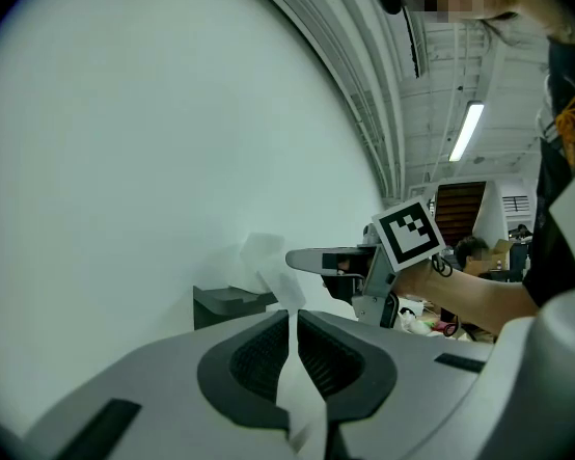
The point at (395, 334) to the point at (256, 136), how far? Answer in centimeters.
44.5
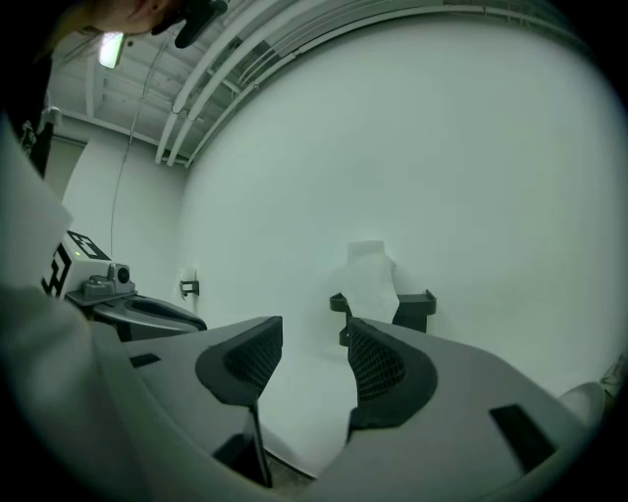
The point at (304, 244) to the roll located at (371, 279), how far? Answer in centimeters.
23.3
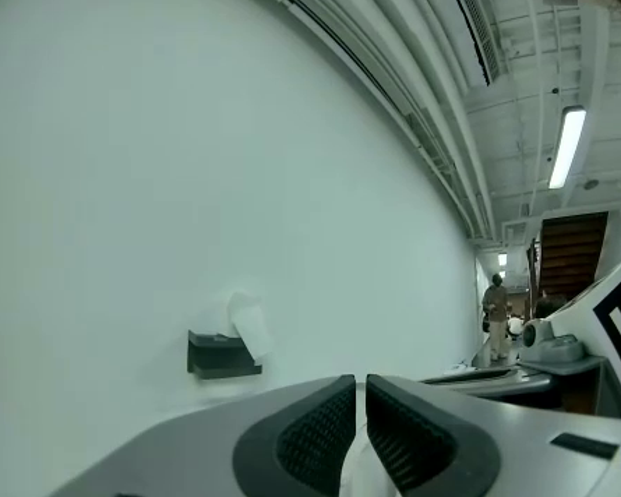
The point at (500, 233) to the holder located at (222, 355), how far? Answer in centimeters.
433.3
